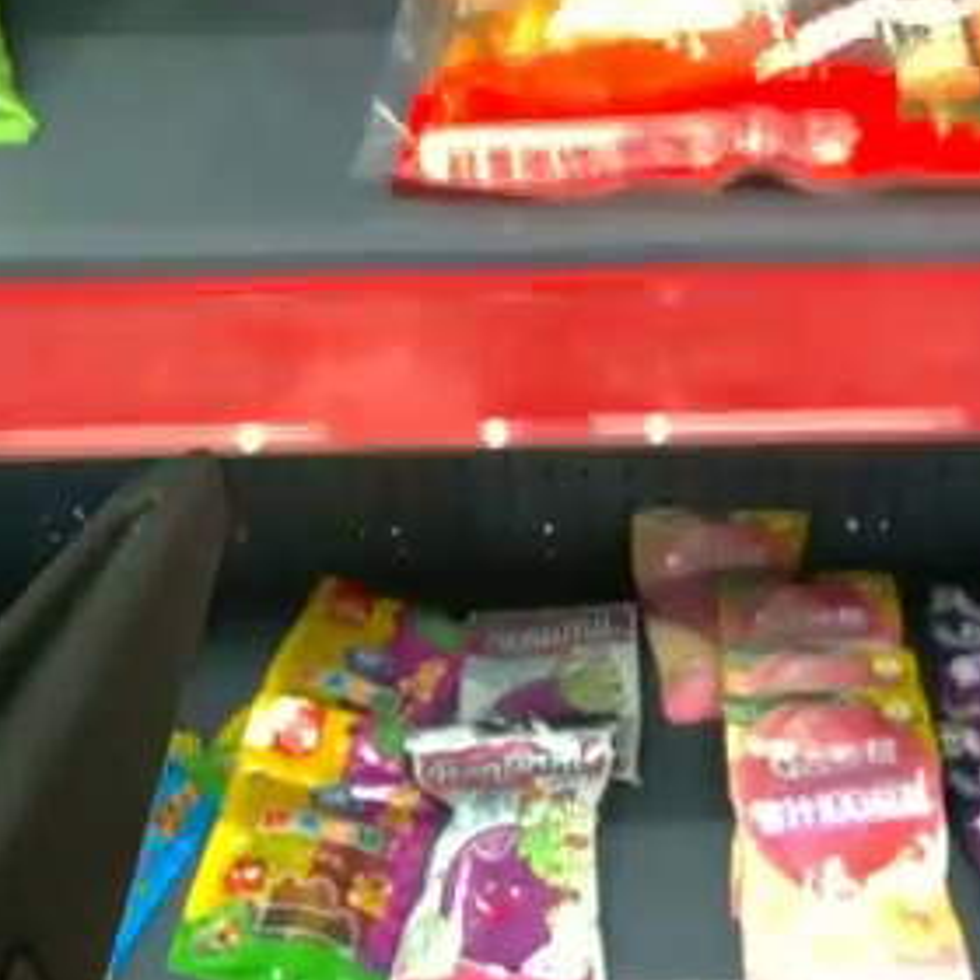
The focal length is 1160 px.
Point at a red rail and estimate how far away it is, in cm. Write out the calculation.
Location: (589, 355)
Edges: (586, 271), (589, 443)
Size in pixels = √((589 - 586)² + (443 - 271)²) = 172 px
Physical size ≈ 3.9 cm
Depth = focal length × physical size / size in pixels = 1160 × 3.9 / 172 = 26.3 cm
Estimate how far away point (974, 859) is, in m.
0.606
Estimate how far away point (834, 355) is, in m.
0.270
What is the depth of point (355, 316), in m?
0.264
